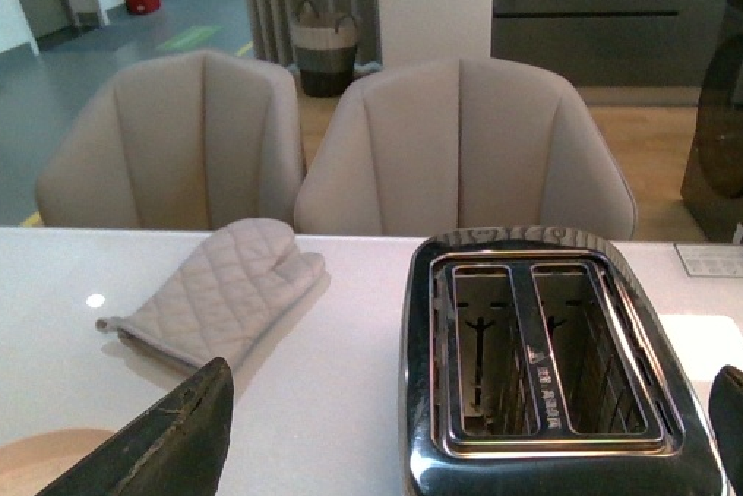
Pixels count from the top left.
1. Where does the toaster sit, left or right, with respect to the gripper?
Right.
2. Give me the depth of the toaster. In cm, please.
26.2 cm.
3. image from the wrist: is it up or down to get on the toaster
Down.
